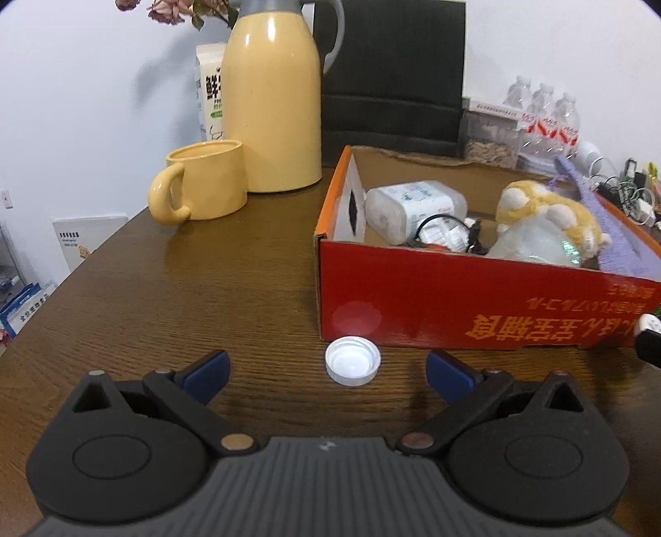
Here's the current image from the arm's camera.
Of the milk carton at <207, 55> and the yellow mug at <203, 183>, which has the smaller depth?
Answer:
The yellow mug is closest.
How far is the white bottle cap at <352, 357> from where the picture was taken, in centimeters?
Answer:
16.2 centimeters from the camera.
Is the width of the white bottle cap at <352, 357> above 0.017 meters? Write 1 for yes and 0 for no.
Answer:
1
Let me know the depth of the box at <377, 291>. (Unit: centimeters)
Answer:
The depth is 15.4 centimeters.
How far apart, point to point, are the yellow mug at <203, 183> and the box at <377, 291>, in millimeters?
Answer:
About 248 millimeters.
